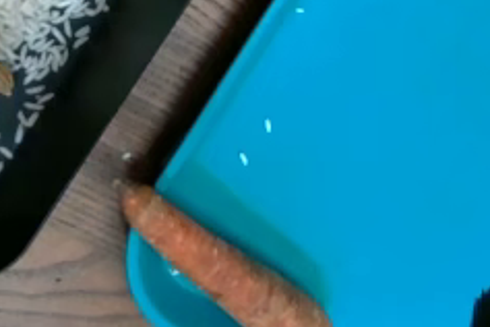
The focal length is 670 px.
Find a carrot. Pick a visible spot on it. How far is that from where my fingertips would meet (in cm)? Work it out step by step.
Where the fingertips would meet: at (145, 310), depth ≈ 9.5 cm
Carrot: at (255, 294), depth ≈ 24.3 cm
Forward = object depth - fingertip depth = 24.3 - 9.5 = 14.8 cm
Right of the fingertips ≈ 3.8 cm
Down from the fingertips ≈ 4.7 cm
Straight-line distance = sqrt(forward^2 + right^2 + down^2) = sqrt(14.8^2 + 3.8^2 + 4.7^2) = 16.0 cm
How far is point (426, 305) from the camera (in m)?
0.30
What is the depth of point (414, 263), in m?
0.29
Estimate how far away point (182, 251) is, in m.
0.23
